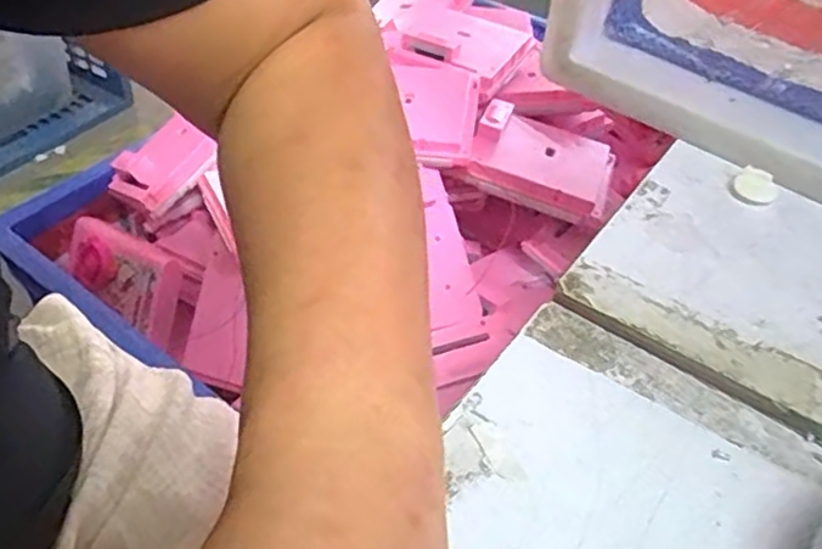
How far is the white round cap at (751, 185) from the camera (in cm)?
41.1
